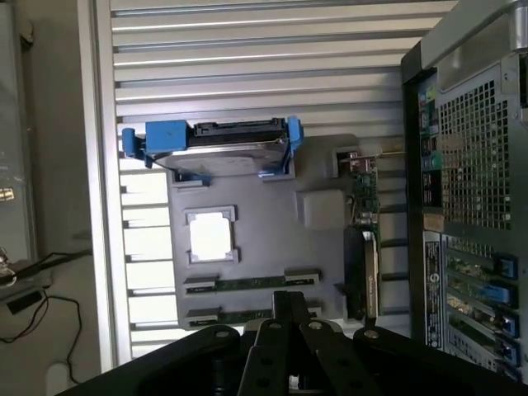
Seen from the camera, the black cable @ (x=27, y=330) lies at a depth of 126 centimetres.
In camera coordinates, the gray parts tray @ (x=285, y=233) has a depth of 36 centimetres.
